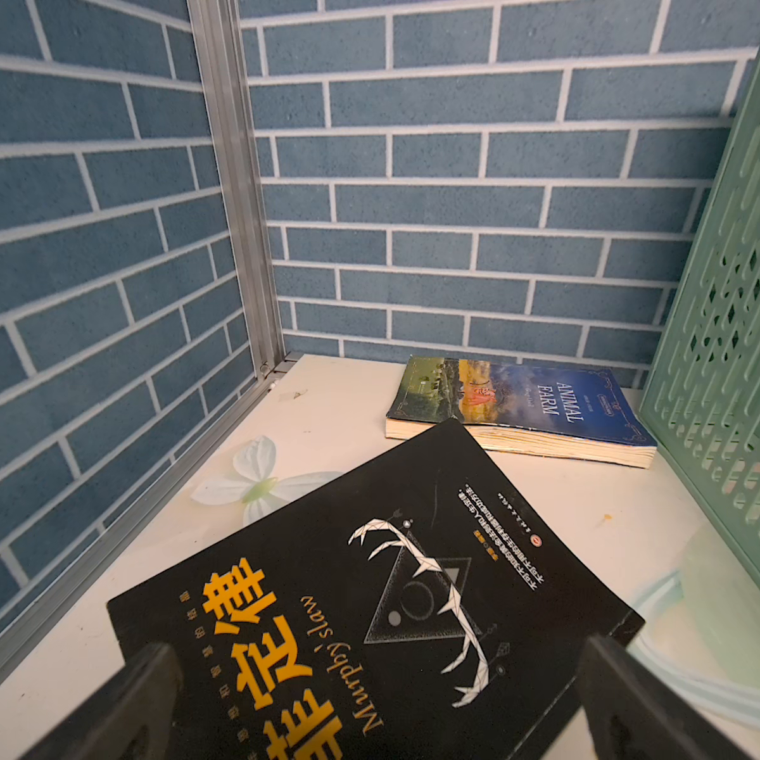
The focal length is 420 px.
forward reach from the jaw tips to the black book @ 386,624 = 70 mm
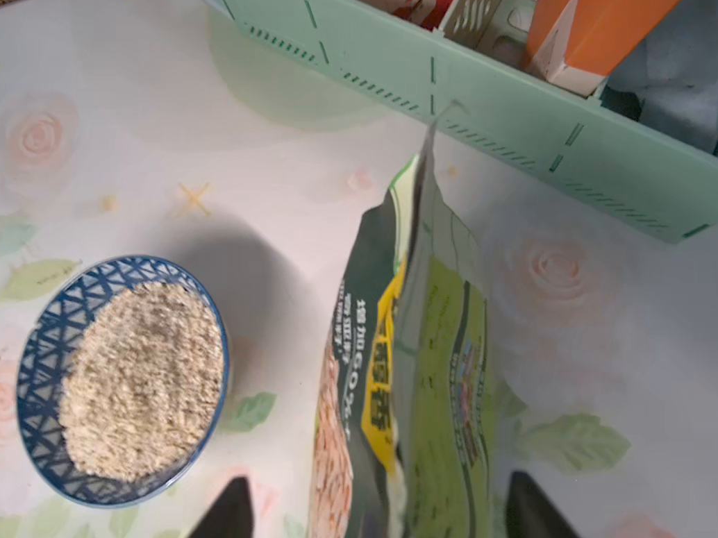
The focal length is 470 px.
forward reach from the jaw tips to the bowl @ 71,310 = 159 mm
